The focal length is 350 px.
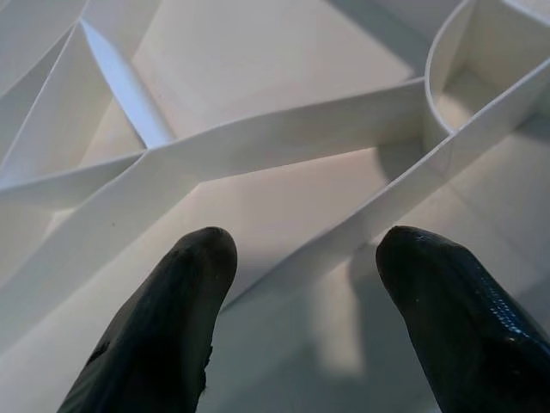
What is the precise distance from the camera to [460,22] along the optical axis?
0.106 meters

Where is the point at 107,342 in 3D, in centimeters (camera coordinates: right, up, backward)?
(-3.0, -2.4, -6.1)

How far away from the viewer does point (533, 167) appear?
0.360 feet

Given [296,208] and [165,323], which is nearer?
[165,323]

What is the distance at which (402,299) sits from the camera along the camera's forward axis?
9.0 cm

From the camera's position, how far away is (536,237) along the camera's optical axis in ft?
0.341

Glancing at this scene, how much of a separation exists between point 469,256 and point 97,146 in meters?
0.177

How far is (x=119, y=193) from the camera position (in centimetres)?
14.9

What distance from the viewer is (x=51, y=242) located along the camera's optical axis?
15.5 centimetres

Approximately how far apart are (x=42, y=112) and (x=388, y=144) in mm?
178

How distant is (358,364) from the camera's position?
0.105 metres

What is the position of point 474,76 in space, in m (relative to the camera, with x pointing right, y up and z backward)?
(0.073, 0.048, -0.128)

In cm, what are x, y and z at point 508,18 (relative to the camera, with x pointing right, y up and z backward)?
(6.6, 5.4, -9.9)

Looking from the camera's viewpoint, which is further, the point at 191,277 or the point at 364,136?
the point at 364,136

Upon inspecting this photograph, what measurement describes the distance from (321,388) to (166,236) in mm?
88

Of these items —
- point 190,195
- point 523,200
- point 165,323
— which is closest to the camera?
point 165,323

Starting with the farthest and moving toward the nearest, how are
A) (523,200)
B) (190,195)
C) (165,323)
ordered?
1. (190,195)
2. (523,200)
3. (165,323)

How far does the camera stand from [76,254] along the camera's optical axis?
15.7cm

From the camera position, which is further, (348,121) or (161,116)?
(161,116)

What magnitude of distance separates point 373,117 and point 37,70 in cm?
18.8

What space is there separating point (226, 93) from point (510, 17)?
0.110 metres

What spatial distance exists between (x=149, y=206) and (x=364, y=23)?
122 mm

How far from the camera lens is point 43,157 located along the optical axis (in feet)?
0.595
